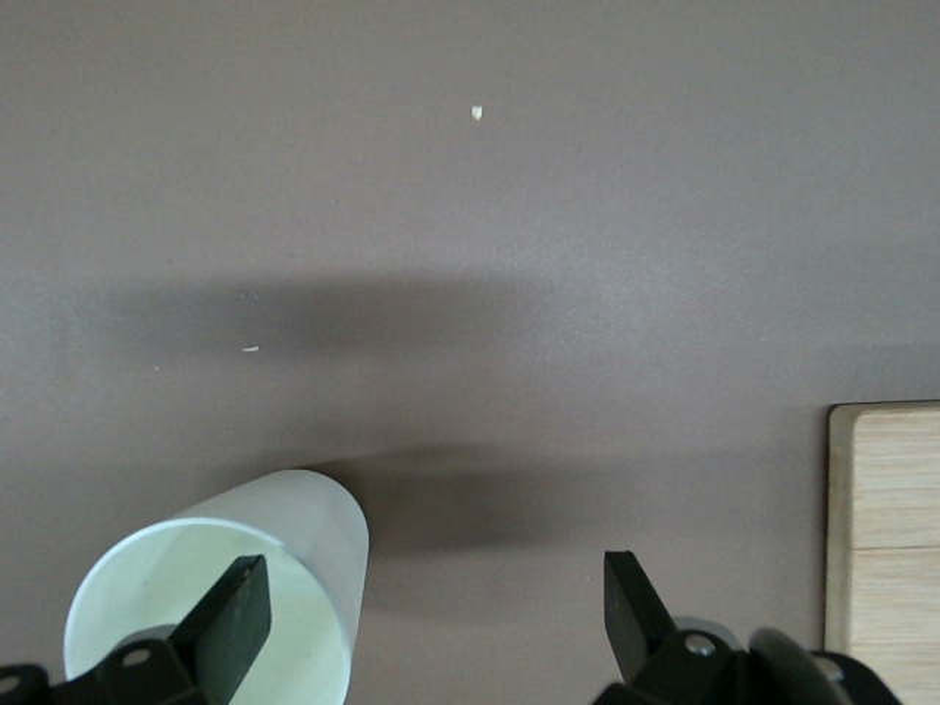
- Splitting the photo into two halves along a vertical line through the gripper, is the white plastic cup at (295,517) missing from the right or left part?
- right
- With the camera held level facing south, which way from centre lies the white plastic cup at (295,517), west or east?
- east
